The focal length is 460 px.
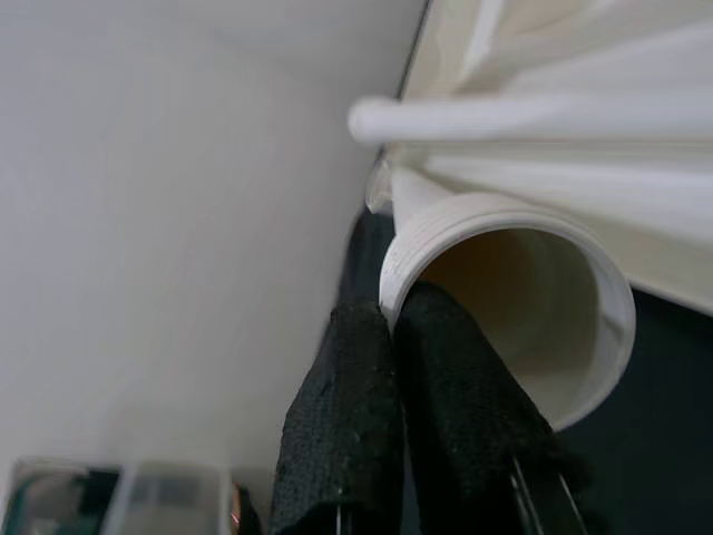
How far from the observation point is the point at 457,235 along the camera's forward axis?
0.084m

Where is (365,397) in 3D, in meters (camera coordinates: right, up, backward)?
(0.000, -0.017, -0.060)

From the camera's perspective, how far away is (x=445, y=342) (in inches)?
2.70

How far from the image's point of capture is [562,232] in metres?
0.084

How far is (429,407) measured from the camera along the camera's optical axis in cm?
6.2

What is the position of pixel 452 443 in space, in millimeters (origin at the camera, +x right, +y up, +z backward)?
(11, -22, -57)

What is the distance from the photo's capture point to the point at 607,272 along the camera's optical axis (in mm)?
88

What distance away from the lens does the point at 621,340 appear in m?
0.088

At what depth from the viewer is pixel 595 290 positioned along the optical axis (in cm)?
9.5

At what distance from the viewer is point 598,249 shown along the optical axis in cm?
8.4

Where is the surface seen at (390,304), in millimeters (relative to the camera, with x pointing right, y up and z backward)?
(5, -7, -86)

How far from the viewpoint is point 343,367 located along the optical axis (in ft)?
0.211
